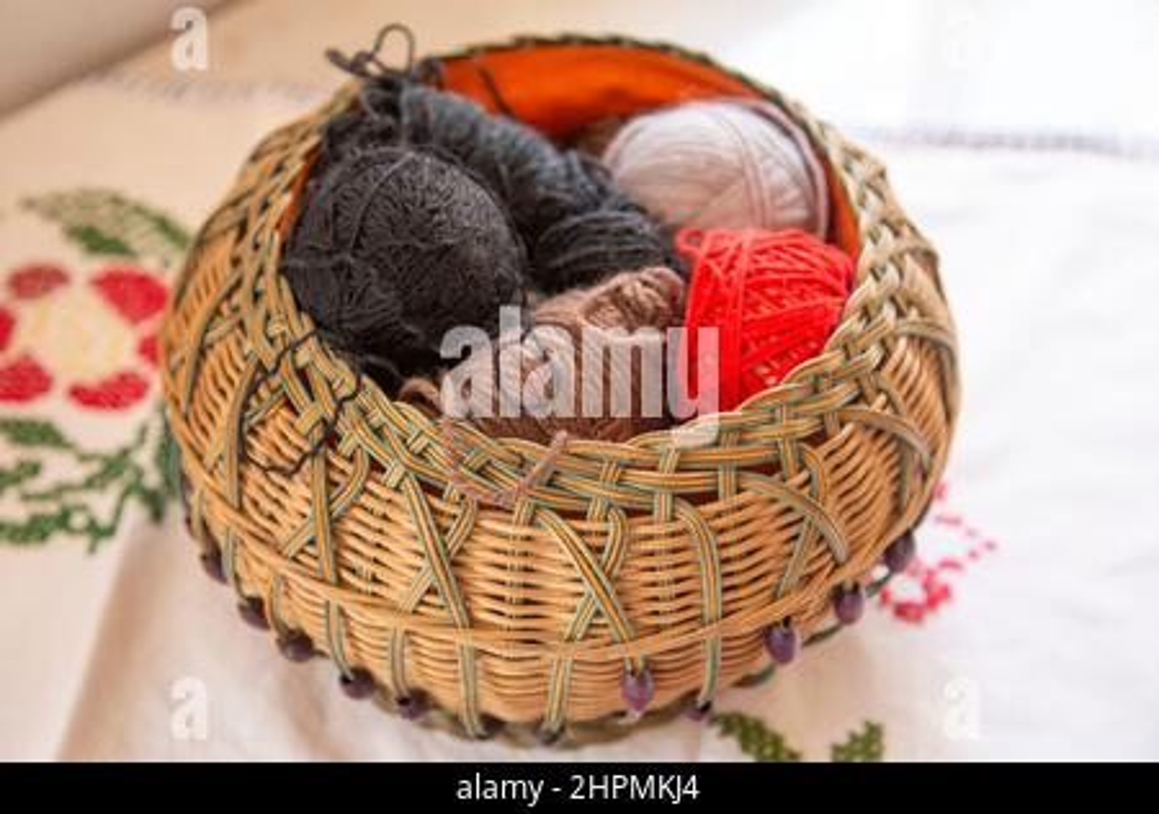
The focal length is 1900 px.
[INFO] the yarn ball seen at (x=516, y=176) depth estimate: 30.2 in
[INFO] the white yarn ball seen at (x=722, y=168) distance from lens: 30.7 in
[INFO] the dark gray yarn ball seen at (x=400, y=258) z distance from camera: 27.6 in
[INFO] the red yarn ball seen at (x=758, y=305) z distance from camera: 28.1 in
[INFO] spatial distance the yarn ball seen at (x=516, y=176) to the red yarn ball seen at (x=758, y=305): 4.7 in
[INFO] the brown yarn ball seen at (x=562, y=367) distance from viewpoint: 27.3 in
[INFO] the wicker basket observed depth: 25.7 in
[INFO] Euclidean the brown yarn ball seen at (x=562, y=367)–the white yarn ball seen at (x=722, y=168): 5.4 in
